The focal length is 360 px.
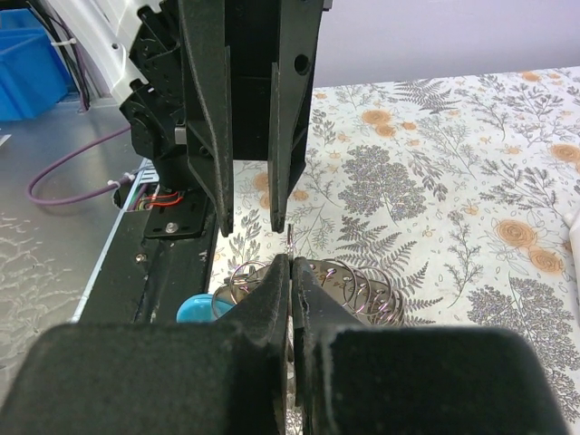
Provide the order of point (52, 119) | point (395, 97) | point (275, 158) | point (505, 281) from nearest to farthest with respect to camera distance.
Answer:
point (275, 158), point (505, 281), point (395, 97), point (52, 119)

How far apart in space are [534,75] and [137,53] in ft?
2.128

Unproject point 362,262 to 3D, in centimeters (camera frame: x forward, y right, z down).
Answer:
(37.4, 7.2, 4.3)

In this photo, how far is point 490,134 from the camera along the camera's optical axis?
1.663 feet

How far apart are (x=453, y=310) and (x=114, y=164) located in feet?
1.631

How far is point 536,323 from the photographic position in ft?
1.022

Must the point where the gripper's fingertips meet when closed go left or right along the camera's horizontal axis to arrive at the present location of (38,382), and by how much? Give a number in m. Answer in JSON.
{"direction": "left", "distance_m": 0.022}

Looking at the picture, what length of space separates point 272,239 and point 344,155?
179 mm

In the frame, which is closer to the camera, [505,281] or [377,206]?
[505,281]

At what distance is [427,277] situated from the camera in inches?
13.93

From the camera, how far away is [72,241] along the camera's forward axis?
0.427m

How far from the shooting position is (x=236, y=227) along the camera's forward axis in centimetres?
42.5

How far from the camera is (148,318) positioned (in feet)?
1.142

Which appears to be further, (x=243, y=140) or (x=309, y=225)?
(x=309, y=225)

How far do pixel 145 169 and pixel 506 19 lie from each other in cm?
66.3

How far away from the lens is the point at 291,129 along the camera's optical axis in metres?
0.162

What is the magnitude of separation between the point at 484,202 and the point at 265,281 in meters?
0.388

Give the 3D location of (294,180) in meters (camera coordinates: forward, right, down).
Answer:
(0.203, 0.001, -0.023)

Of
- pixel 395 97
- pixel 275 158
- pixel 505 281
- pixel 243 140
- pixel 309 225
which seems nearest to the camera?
pixel 275 158

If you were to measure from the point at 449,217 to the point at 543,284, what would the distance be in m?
0.113

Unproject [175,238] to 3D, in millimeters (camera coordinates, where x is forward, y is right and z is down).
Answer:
(416, -138, 20)

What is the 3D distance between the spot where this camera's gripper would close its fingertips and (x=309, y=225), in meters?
0.268

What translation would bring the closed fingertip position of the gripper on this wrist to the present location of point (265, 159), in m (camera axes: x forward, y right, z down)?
(0.070, -0.017, -0.057)

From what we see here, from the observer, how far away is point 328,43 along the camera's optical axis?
25.36 inches

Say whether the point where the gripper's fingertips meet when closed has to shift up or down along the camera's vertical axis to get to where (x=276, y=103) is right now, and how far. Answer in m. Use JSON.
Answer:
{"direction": "up", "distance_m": 0.073}

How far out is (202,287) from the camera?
1.210 feet

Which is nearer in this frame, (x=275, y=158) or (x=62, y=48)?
(x=275, y=158)
